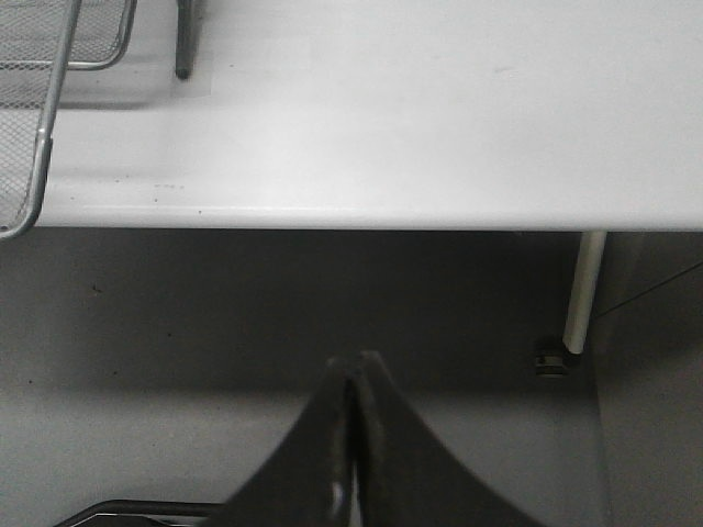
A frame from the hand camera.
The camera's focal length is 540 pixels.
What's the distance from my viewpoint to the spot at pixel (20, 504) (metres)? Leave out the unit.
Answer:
1.044
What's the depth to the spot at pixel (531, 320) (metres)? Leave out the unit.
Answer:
1.145
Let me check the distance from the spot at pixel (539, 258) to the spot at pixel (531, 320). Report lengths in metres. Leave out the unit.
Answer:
0.139
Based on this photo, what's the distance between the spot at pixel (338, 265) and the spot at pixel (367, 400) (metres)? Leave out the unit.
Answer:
1.098
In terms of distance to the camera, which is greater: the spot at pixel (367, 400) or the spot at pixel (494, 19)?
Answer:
spot at pixel (494, 19)
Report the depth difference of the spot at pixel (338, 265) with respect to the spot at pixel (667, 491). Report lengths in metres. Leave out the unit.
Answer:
0.482
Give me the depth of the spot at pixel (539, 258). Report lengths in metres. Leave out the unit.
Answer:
1.185
